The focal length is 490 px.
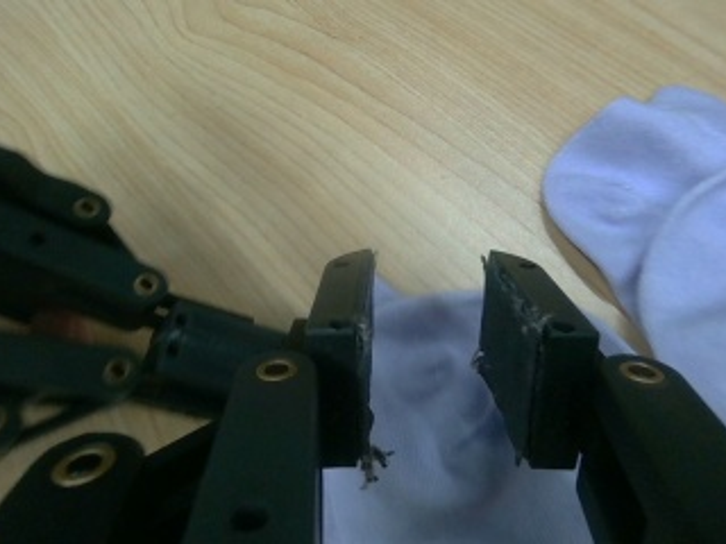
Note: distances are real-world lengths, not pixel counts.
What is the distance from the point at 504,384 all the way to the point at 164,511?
0.184ft

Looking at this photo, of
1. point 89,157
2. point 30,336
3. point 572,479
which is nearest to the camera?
point 30,336

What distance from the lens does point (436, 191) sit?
16.3 centimetres

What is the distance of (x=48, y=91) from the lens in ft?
0.73

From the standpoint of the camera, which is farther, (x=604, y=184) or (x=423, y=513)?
(x=604, y=184)

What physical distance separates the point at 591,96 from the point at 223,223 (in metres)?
0.14

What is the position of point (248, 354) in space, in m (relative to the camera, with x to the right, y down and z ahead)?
(-0.025, 0.018, 0.110)

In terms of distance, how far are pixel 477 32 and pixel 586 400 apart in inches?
6.31

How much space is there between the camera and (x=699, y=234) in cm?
12.6

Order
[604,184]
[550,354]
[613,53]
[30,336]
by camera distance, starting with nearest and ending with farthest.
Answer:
[550,354] → [30,336] → [604,184] → [613,53]

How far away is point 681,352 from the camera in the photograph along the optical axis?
115 mm

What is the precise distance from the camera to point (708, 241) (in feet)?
0.41

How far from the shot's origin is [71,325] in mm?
120

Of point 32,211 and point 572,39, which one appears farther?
point 572,39

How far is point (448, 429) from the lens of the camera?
0.413ft

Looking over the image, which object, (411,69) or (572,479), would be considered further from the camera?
(411,69)

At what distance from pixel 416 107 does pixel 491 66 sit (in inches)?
1.26

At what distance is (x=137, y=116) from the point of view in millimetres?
205

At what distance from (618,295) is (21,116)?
0.25m

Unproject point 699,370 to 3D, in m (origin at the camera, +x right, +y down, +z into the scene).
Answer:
(0.079, 0.023, 0.112)

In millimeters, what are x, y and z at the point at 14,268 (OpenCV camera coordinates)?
(-72, -1, 104)

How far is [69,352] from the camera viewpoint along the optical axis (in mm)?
99

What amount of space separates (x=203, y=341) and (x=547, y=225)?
0.343 feet
